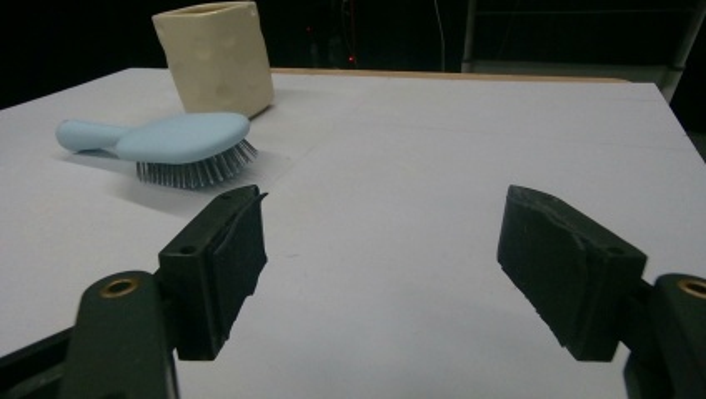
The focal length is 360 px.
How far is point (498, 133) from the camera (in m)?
0.305
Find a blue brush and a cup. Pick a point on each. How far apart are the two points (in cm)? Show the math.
Blue brush: pixel (190, 150), depth: about 23.8 cm
Cup: pixel (208, 34), depth: about 32.3 cm
Gap across the image: about 11.8 cm
Depth gap = 32.3 - 23.8 = 8.5 cm
Total distance = sqrt(gap across the image^2 + depth gap^2) = sqrt(11.8^2 + 8.5^2) = 14.5 cm
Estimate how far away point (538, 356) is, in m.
0.141
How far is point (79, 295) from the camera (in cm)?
19.2
